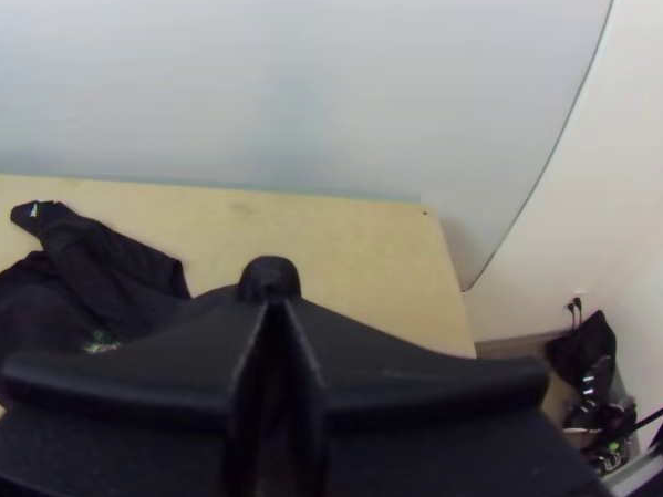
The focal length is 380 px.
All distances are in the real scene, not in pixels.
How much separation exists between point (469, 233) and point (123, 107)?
740mm

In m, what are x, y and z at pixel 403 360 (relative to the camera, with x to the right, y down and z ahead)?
(0.011, 0.017, 0.054)

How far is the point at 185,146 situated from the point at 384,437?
0.615 metres

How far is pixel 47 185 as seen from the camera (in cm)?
50.7

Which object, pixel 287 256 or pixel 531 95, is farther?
pixel 531 95

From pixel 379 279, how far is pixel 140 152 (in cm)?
43.9

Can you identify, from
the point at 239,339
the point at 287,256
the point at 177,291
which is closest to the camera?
the point at 239,339

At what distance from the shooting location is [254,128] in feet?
1.861

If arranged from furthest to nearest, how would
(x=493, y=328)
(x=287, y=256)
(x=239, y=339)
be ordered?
(x=493, y=328) > (x=287, y=256) > (x=239, y=339)

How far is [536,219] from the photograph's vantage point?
32.05 inches

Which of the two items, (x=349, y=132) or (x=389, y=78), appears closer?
(x=389, y=78)

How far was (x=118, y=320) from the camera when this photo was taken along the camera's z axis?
1.233 feet

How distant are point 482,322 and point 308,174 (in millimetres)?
859

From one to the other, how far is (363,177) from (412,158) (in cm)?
9.3

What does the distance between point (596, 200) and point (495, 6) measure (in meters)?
0.606

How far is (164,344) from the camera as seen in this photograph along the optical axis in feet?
0.187

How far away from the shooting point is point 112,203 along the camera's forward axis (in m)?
0.513

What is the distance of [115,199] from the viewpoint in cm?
51.8

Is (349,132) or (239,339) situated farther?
(349,132)

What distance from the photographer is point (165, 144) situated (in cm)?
56.7

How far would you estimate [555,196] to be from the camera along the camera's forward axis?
0.762m

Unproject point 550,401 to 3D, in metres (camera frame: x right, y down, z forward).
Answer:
(0.941, 0.663, 1.324)

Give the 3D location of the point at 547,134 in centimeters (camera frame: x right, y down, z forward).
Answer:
(42.9, -20.5, 63.2)
